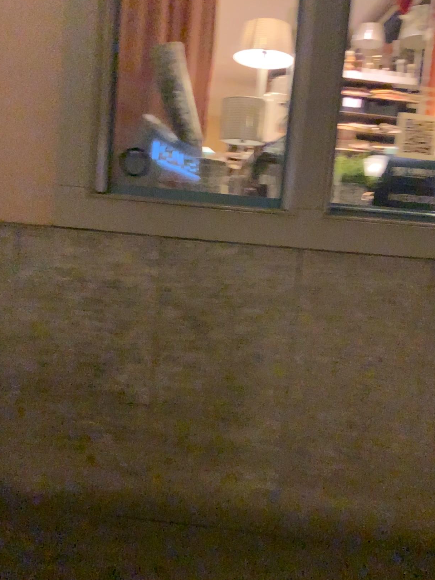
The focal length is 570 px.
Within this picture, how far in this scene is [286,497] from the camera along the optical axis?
258 cm

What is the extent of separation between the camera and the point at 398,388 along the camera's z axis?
2576 millimetres

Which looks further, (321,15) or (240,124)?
(240,124)

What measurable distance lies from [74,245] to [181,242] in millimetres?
461

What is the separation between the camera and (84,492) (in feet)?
8.31

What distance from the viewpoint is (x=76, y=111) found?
2439 millimetres

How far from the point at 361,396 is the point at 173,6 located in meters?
2.12

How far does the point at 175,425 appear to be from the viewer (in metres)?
2.53

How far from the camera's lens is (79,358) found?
2.49m

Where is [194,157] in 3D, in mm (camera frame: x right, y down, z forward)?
(-106, -621, 2691)

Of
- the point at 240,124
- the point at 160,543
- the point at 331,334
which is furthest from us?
the point at 240,124

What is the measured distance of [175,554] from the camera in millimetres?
2302

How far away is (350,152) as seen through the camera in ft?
10.4

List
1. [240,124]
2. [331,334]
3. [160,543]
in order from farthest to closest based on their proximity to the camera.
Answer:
[240,124] > [331,334] > [160,543]

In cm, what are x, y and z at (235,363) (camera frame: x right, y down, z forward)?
(8, 33, 253)

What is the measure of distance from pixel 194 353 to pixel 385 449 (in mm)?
980

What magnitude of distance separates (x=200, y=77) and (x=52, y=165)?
3.15 feet

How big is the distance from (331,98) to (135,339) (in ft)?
4.42

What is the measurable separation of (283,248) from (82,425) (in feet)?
3.88

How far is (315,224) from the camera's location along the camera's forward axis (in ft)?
8.29

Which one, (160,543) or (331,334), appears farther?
(331,334)

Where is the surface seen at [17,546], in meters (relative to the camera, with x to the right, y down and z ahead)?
(-0.77, 0.99, 2.19)

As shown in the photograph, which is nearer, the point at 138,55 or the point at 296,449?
the point at 296,449
